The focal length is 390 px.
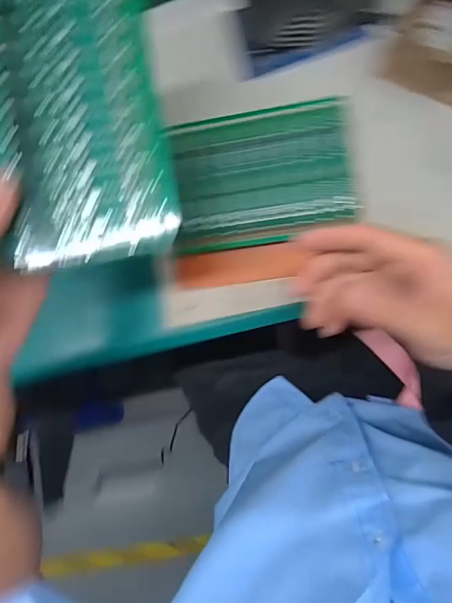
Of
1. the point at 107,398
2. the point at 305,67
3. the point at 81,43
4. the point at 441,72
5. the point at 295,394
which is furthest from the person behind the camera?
the point at 107,398

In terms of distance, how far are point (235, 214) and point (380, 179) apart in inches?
6.24

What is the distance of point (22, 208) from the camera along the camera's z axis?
23.6cm

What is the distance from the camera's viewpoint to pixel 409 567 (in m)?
0.241

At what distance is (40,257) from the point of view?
9.59 inches

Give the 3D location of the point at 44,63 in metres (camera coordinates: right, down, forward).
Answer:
(-0.109, -0.142, 0.234)

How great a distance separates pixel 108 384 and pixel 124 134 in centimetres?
83.5

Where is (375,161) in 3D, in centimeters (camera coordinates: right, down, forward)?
(15.1, -14.1, 39.5)

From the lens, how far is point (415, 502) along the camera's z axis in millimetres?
291

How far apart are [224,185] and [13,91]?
0.174m

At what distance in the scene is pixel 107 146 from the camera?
233mm

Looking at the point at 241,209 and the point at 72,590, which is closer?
the point at 241,209

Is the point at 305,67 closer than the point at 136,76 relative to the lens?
No

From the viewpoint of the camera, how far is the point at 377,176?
1.298 feet

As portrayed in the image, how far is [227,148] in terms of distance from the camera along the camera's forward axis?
358 millimetres

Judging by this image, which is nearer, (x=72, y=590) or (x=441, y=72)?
(x=441, y=72)

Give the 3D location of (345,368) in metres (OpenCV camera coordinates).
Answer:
(0.158, 0.089, 0.517)

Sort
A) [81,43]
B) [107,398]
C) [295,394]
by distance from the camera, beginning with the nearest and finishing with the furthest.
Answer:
[81,43] < [295,394] < [107,398]

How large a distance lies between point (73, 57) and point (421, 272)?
0.249 meters

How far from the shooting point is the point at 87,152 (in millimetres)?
235

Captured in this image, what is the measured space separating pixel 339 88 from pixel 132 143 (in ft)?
0.877

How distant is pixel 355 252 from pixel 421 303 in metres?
0.055

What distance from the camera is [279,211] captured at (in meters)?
0.348
